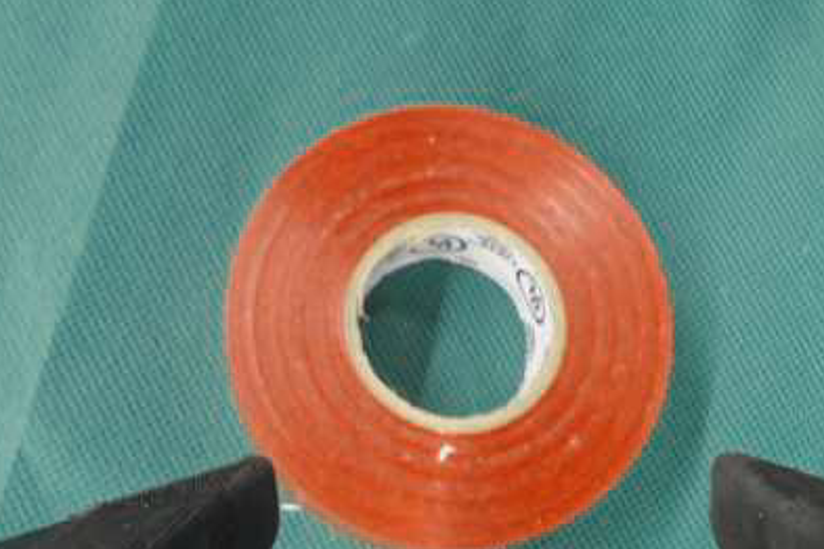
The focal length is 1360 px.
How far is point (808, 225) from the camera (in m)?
0.257
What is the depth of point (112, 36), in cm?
23.9
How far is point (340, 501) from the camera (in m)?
0.214
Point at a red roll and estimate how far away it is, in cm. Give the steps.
Pixel: (472, 187)
Endpoints: (227, 331), (671, 331)
Span in the image = 671 − 227 = 444 px
Actual span ≈ 7.3 cm
Distance from the camera = focal length × actual span ÷ span in the image = 1360 × 7.3 ÷ 444 = 22.4 cm
